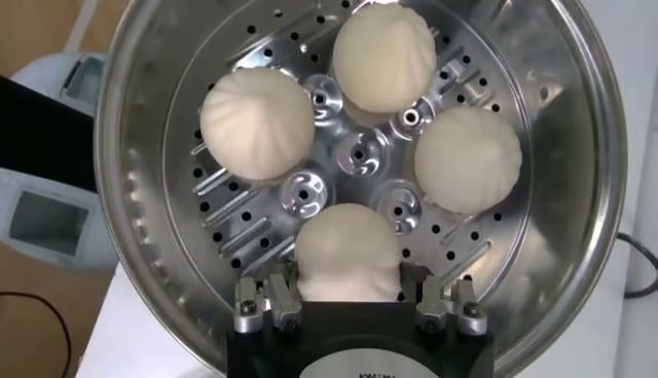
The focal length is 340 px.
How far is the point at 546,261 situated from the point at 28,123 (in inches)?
34.09

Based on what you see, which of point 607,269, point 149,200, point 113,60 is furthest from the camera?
point 607,269

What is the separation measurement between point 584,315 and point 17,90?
0.985 meters

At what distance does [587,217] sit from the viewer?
20.3 cm

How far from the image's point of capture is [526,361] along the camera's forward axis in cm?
17.4

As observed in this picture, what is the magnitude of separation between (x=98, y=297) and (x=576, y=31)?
51.79 inches

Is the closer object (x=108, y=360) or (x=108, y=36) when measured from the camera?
(x=108, y=360)

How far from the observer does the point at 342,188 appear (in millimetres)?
250

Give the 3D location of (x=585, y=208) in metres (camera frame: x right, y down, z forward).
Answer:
(0.157, 0.011, 0.208)

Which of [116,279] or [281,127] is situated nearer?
[281,127]

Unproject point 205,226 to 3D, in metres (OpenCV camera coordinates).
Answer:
(-0.090, 0.025, 0.236)

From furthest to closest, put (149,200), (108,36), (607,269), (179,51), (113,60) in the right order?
(108,36) > (607,269) > (179,51) > (149,200) > (113,60)

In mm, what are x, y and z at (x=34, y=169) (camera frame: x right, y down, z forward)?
(-634, -43, 708)

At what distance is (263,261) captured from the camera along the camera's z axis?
0.783 feet

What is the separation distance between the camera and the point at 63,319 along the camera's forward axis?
103.3cm

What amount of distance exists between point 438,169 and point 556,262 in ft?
0.309

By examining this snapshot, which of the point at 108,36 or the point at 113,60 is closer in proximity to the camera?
the point at 113,60

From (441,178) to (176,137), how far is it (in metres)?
0.189

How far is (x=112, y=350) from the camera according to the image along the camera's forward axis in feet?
1.165

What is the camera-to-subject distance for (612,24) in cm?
46.4

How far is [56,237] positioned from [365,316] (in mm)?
999

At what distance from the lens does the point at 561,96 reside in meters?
0.229

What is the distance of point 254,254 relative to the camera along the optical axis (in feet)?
0.783
